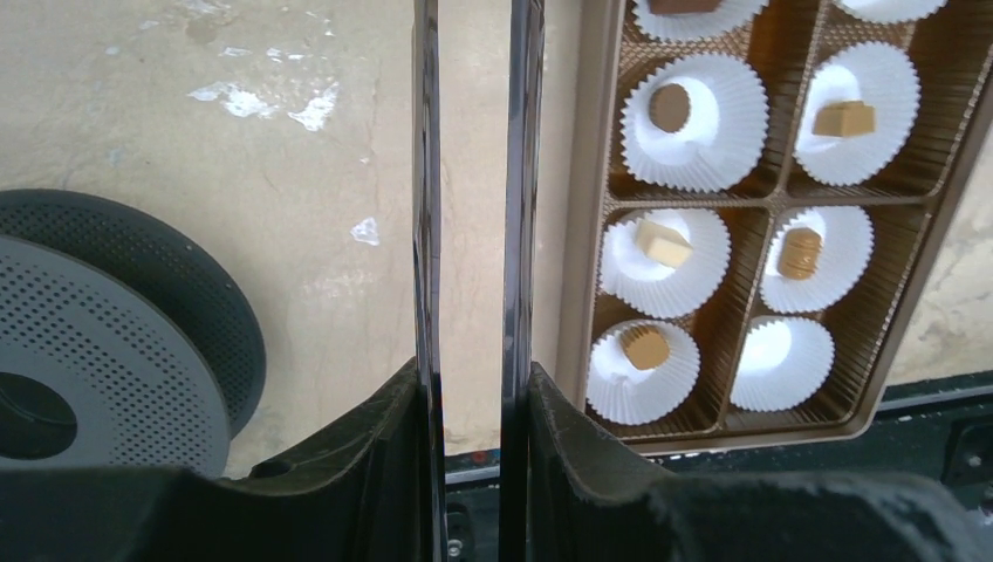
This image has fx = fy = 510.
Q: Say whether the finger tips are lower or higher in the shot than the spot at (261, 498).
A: Higher.
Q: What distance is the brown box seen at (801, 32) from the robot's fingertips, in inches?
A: Approximately 8.9 in.
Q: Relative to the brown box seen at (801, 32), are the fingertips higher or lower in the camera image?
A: Lower.
